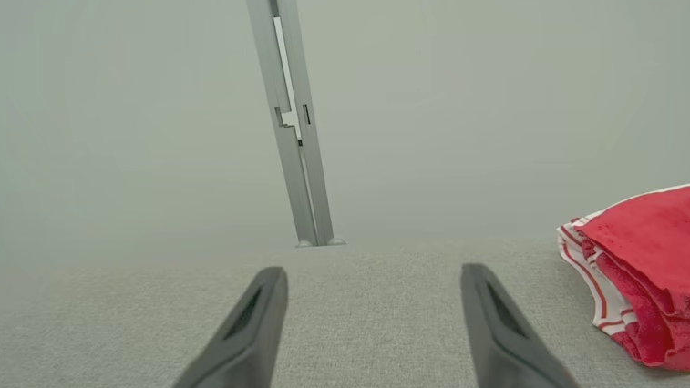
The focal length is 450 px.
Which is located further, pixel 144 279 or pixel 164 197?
pixel 164 197

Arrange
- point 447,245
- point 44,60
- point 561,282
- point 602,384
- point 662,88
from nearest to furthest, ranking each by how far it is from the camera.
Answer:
point 602,384, point 561,282, point 447,245, point 662,88, point 44,60

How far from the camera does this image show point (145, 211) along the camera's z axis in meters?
0.938

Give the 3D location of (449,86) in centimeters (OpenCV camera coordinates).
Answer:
(17.7, -17.8, 77.5)

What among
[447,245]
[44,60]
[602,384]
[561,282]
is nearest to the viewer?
[602,384]

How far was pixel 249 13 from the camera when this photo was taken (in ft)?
2.588

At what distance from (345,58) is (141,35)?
0.363 m

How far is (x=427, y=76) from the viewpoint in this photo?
776mm

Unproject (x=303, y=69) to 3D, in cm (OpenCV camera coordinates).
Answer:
(-7.0, -21.2, 80.4)

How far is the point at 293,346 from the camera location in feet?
1.131

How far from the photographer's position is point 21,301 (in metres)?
0.513

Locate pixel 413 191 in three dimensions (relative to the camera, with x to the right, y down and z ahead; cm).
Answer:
(12.8, -0.2, 84.1)

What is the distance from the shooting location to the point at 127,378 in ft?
1.111

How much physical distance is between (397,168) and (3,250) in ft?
3.005

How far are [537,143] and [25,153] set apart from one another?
99.5cm

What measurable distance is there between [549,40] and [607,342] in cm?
56.8

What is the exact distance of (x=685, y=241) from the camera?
0.307 m

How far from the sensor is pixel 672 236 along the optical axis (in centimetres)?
31.3

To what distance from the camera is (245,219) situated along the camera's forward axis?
911 millimetres

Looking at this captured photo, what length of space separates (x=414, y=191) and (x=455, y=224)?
101 mm

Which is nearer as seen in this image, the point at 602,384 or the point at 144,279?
the point at 602,384

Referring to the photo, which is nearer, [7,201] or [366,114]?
[366,114]

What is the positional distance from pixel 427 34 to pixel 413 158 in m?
0.206
